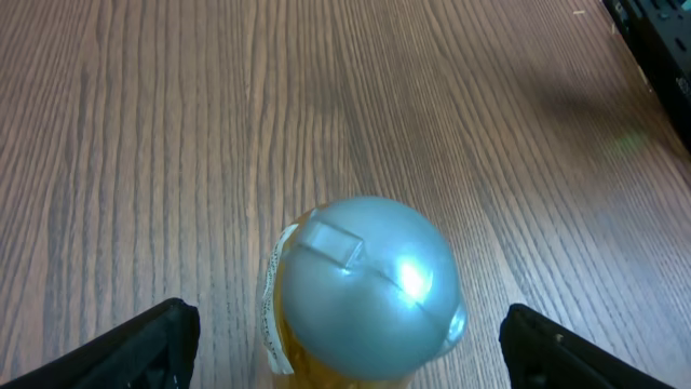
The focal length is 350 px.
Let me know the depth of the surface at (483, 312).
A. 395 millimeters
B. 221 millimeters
B.
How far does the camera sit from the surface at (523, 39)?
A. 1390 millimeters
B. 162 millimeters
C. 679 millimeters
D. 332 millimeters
D.
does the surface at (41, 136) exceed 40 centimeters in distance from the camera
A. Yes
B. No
B.
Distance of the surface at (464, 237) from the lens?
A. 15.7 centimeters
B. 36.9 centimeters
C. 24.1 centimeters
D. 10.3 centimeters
C.
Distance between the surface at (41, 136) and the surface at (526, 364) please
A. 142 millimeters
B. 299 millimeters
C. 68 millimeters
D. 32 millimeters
B.
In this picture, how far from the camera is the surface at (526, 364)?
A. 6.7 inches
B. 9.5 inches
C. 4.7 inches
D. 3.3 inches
D.
